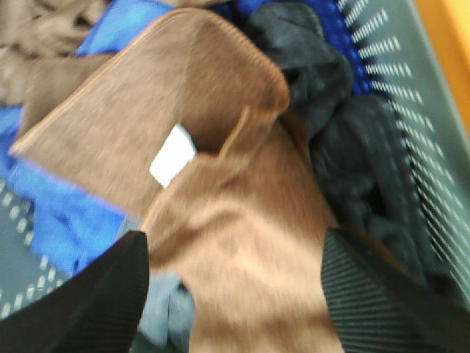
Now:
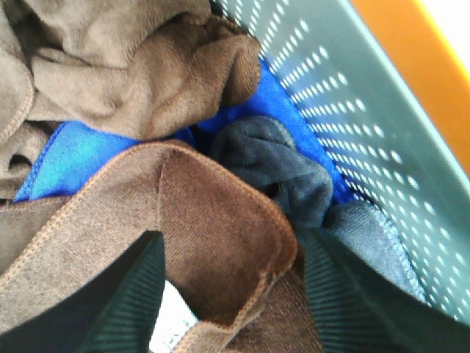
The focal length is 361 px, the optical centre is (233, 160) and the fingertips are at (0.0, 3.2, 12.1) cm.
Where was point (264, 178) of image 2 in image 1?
[287, 61]
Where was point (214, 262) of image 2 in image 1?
[222, 121]
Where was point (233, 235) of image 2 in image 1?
[241, 100]
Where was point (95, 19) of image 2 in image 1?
out of view
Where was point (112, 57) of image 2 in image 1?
out of view
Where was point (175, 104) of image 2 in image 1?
out of view
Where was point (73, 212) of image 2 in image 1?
[116, 67]
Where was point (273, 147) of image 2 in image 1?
[299, 31]
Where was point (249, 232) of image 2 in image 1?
[254, 98]
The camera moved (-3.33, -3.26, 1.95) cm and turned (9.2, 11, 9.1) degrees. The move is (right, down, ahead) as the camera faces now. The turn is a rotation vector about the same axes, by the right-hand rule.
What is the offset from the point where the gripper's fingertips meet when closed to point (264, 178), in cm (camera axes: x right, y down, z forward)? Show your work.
Match in image 1: (287, 61)
Lens distortion: small
Without the rotation = (287, 61) rotated by (-9.2, -11, -9.1) degrees = (206, 120)
Parallax in x = 206 - 264 = -58 px
Pixels from centre = 206 - 233 = -27 px
Depth = (focal length * move right - pixels from centre * move ahead) / parallax = (361 * (-3.33) - (-27) * 1.95) / (-58) = (-1202.13 - (-52.65)) / (-58) = -1149.48 / (-58) = 19.8 cm
Right of the camera = (x - centre x) * depth / focal length = (264 - 233) * 19.8 / 361 = 1.7 cm
Down from the camera = (y - centre y) * depth / focal length = (178 - 160) * 19.8 / 361 = 1.0 cm
From the fingertips = (right, down, depth) - fingertips = (1.7, 1.0, 19.8) - (0.0, 3.2, 12.1) = (1.7, -2.2, 7.7) cm
Between the fingers? no
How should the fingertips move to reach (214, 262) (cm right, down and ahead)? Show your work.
Match in image 1: (222, 121)
Lens distortion: small
Without the rotation = (222, 121) rotated by (-9.2, -11, -9.1) degrees = (150, 187)
Parallax in y = 187 - 262 = -75 px
Pixels from centre = 187 - 160 = 27 px
Depth = (focal length * move down - pixels from centre * move ahead) / parallax = (361 * (-3.26) - 27 * 1.95) / (-75) = (-1176.86 - 52.65) / (-75) = -1229.51 / (-75) = 16.4 cm
Right of the camera = (x - centre x) * depth / focal length = (214 - 233) * 16.4 / 361 = -0.9 cm
Down from the camera = (y - centre y) * depth / focal length = (262 - 160) * 16.4 / 361 = 4.6 cm
From the fingertips = (right, down, depth) - fingertips = (-0.9, 4.6, 16.4) - (0.0, 3.2, 12.1) = (-0.9, 1.4, 4.3) cm
Between the fingers? no
